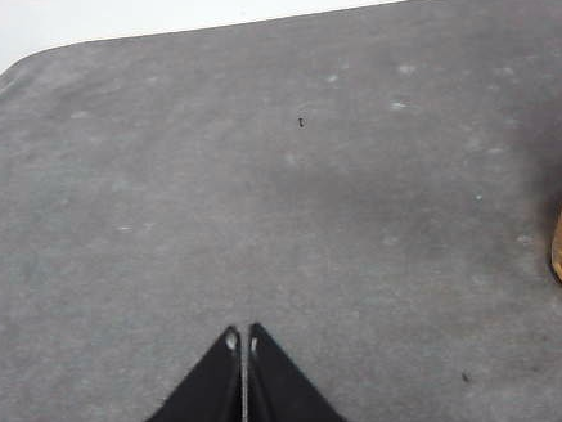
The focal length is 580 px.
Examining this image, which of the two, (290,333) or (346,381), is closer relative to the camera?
(346,381)

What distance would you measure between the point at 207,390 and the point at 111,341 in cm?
22.1

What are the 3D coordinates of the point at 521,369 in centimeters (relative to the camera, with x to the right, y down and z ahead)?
(10.2, 6.8, 25.8)

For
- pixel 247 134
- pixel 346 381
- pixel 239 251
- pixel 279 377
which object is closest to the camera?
pixel 279 377

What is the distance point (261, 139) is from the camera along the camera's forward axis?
17.97 inches

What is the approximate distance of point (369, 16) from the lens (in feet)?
2.198

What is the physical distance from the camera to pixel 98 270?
13.58 inches

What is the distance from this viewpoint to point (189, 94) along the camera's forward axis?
551 millimetres

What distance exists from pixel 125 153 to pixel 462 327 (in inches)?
11.71

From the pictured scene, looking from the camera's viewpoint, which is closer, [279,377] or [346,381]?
[279,377]

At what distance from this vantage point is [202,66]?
0.611 m

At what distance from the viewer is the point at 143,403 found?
26.3 centimetres

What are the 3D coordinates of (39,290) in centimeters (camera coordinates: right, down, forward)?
(-14.2, 4.7, 33.7)

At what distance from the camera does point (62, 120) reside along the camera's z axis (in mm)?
539

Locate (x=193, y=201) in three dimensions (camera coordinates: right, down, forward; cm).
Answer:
(-6.0, -0.7, 39.5)

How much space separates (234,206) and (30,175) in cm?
18.6

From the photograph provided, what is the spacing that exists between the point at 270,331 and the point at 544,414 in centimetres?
12.2

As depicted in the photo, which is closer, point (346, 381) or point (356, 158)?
point (346, 381)

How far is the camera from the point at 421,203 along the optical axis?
0.363 meters

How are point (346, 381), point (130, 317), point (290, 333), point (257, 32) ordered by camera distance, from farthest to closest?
point (257, 32), point (130, 317), point (290, 333), point (346, 381)

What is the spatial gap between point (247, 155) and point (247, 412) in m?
0.332

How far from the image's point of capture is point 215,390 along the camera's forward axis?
0.093 m

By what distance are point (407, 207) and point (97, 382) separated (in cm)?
20.3
